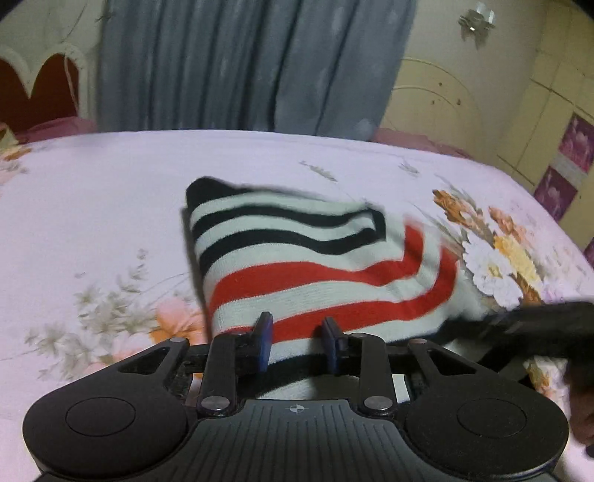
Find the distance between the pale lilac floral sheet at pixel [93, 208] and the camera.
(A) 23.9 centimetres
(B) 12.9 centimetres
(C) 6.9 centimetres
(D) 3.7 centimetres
A
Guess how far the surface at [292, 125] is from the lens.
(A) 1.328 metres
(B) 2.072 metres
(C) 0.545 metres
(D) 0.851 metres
A
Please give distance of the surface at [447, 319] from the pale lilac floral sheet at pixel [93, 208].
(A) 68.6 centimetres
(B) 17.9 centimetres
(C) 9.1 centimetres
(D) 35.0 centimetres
D
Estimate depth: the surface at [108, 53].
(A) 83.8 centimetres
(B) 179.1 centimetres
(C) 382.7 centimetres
A
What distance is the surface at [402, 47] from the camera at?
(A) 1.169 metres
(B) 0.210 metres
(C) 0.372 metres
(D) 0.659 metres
A
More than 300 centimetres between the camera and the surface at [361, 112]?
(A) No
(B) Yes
A
